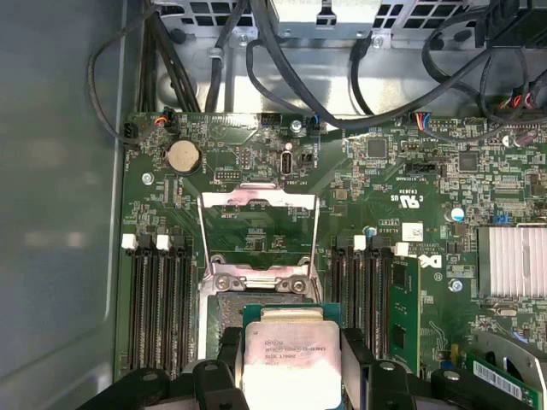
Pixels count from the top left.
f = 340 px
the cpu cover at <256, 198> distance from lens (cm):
21.3
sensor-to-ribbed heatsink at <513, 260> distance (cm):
20.2
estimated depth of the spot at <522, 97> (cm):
20.6
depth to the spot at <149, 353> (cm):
20.8
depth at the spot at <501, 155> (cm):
21.4
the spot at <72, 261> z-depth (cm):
16.9
